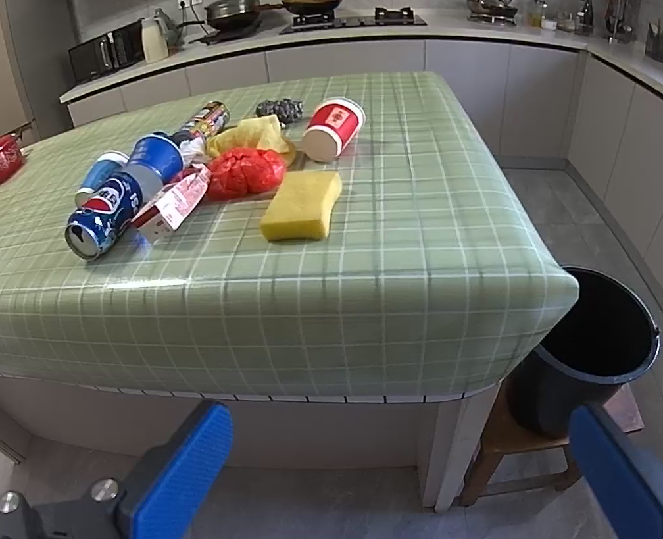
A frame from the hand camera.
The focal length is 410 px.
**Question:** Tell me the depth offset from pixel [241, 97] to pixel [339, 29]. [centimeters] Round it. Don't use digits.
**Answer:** Eighty centimetres.

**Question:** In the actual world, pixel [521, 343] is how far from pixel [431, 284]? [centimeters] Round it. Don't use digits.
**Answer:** Eleven centimetres.

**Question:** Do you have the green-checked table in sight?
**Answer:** Yes.

